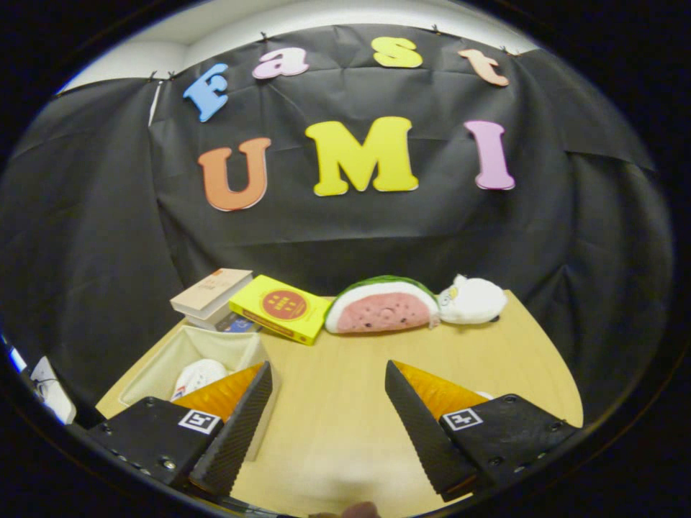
Prompt: Measuring sideways from the storage box at (x=193, y=344), which edge of the frame, right or left, could a ruler reach only in the longest distance?
Response: right

Prompt: Which way should the camera pan to bring the white plush at (x=472, y=301) to the middle of the frame: right or left?
Response: right

